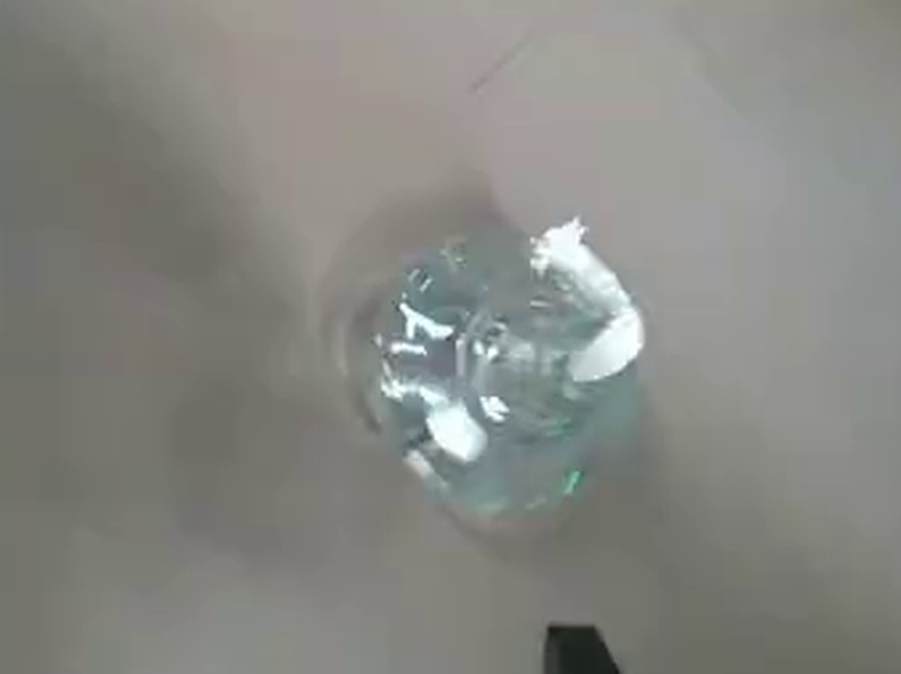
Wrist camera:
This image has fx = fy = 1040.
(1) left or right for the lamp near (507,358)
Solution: right
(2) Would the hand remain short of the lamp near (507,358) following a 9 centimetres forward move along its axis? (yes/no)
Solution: yes
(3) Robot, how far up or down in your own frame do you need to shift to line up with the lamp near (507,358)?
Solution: 1.9 centimetres up
